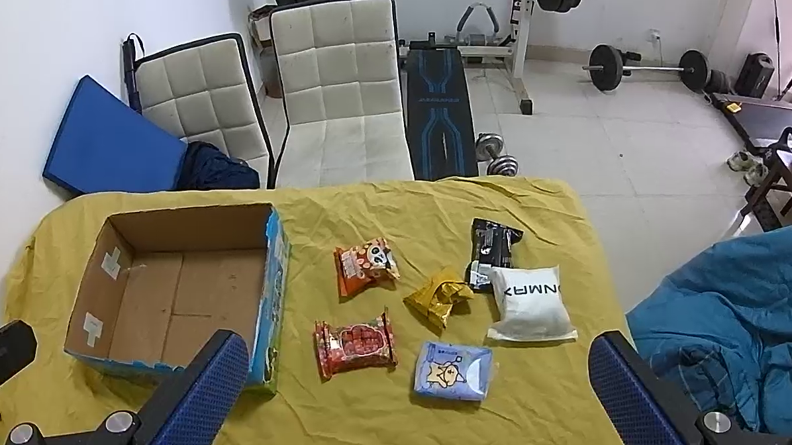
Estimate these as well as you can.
In the image, the orange panda packet at pixel column 365, row 271 is, relative to the empty cardboard box at pixel column 183, row 290, on the right.
Since the empty cardboard box at pixel column 183, row 290 won't move, the pale blue packet at pixel column 454, row 373 must go to the left in the image to meet it.
The black packet at pixel column 491, row 247 is the target; the vertical direction the pale blue packet at pixel column 454, row 373 needs to travel in the image is up.
The way the yellow packet at pixel column 438, row 300 must go, vertically in the frame, to land at the pale blue packet at pixel column 454, row 373 is down.
In this photo, the way the black packet at pixel column 491, row 247 must go, left or right, to reach the orange panda packet at pixel column 365, row 271 is left.
In this photo, the way the white pouch must go, left or right, to reach the orange panda packet at pixel column 365, row 271 is left.
Which way the black packet at pixel column 491, row 247 moves to reach the red packet at pixel column 355, row 343, left or right in the image: left.
